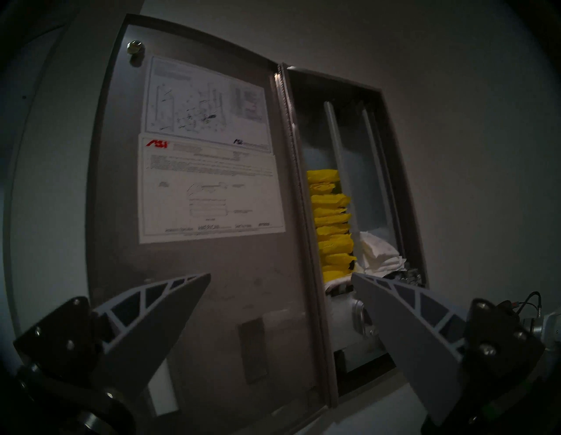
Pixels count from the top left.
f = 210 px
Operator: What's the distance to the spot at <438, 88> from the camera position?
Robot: 0.677 m
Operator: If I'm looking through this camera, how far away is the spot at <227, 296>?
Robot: 0.270 m
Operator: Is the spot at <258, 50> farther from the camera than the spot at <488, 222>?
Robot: No
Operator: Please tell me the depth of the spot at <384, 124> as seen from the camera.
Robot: 0.506 m
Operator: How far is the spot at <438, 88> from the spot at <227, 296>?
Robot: 0.977 m
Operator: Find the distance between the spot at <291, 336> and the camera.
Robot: 0.316 m
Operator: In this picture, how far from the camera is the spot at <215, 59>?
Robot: 0.332 m
